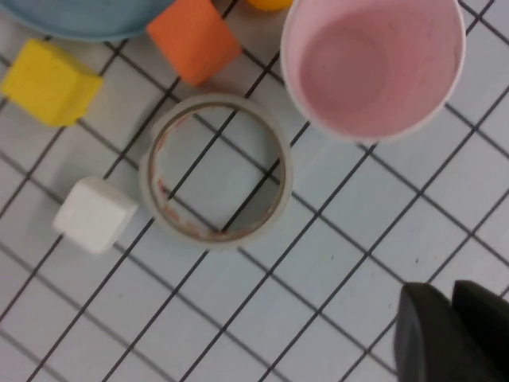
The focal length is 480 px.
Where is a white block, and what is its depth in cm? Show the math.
Location: (94, 215)
Edges: (75, 243), (112, 186)
Size in pixels = sqrt((112 - 75)**2 + (243 - 186)**2) = 68 px
Actual size ~ 4.1 cm
Depth = focal length * actual size / size in pixels = 480 * 4.1 / 68 = 28.9 cm
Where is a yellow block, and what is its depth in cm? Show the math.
Location: (48, 79)
Edges: (29, 114), (71, 56)
Size in pixels = sqrt((71 - 29)**2 + (114 - 56)**2) = 72 px
Actual size ~ 4.5 cm
Depth = focal length * actual size / size in pixels = 480 * 4.5 / 72 = 30.0 cm
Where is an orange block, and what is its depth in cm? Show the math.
Location: (194, 36)
Edges: (166, 59), (222, 17)
Size in pixels = sqrt((222 - 166)**2 + (59 - 17)**2) = 70 px
Actual size ~ 3.9 cm
Depth = focal length * actual size / size in pixels = 480 * 3.9 / 70 = 26.7 cm
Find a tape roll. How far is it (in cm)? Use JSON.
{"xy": [215, 171], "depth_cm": 31.1}
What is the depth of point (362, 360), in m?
0.32
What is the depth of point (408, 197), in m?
0.31
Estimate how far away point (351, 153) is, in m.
0.31
